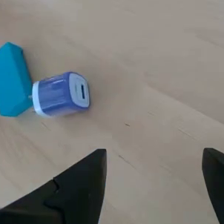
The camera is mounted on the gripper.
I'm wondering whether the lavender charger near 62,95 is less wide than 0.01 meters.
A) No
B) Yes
A

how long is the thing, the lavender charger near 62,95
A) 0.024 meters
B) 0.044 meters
B

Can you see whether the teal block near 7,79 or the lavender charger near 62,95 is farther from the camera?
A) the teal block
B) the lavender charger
A

